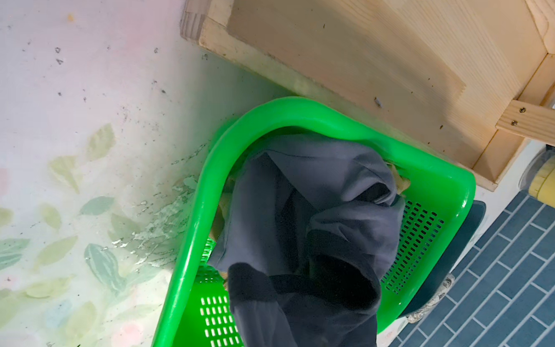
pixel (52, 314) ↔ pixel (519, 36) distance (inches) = 25.9
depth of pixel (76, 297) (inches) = 10.5
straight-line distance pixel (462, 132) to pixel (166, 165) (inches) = 17.8
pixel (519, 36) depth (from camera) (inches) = 16.3
